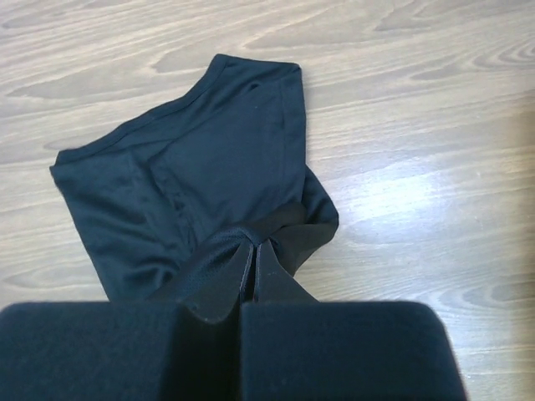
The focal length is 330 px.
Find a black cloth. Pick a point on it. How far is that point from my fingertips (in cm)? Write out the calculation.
Where the fingertips would meet: at (256, 245), depth: about 14.9 cm
Black cloth: at (201, 181), depth: about 33.6 cm
Ahead = object depth - fingertip depth = 33.6 - 14.9 = 18.7 cm
Right of the fingertips: about -6.3 cm
Down from the fingertips: about -4.1 cm
Straight-line distance = sqrt(ahead^2 + right^2 + down^2) = sqrt(18.7^2 + (-6.3)^2 + (-4.1)^2) = 20.2 cm
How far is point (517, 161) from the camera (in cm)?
29.4
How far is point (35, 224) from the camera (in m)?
0.367
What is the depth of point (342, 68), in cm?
33.0
